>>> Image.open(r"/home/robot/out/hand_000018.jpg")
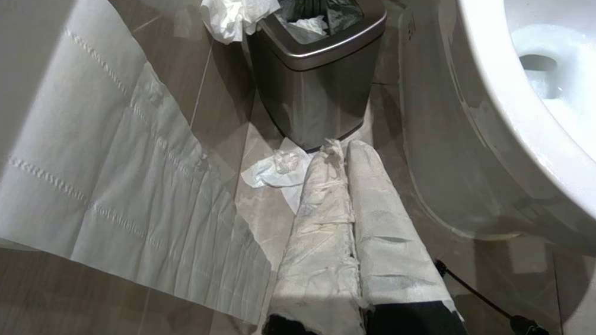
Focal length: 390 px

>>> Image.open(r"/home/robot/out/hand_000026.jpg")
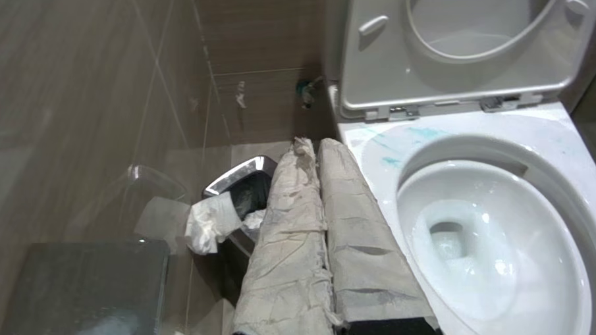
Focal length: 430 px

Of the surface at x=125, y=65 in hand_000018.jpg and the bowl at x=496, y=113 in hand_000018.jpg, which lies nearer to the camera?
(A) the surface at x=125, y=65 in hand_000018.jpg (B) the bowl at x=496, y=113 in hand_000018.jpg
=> A
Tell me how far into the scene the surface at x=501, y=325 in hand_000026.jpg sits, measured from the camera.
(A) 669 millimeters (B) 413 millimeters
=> A
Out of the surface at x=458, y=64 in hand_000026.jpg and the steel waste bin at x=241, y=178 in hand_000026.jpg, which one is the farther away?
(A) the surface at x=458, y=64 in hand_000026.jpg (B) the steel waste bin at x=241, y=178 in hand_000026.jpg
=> B
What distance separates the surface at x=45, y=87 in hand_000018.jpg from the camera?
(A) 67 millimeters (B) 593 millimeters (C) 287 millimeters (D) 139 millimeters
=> D
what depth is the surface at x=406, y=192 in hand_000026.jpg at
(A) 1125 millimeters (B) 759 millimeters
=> B
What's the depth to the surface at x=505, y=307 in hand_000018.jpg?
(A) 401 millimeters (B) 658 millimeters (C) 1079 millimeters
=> B
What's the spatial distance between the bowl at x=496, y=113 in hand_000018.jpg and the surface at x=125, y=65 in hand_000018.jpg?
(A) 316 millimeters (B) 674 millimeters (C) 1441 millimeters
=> A
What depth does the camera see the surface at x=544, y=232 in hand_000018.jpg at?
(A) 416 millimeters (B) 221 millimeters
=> A
